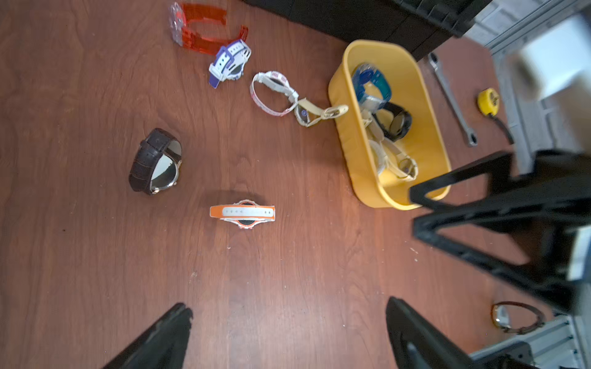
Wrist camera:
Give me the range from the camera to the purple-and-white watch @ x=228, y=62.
10.3 inches, roughly.
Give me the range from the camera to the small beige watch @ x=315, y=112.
12.1 inches, roughly.
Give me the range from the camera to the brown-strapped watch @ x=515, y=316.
16.9 inches, roughly.
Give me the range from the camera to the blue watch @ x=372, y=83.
14.6 inches, roughly.
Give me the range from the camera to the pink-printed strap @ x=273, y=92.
12.4 inches, roughly.
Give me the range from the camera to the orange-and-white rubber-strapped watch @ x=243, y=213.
9.1 inches, roughly.
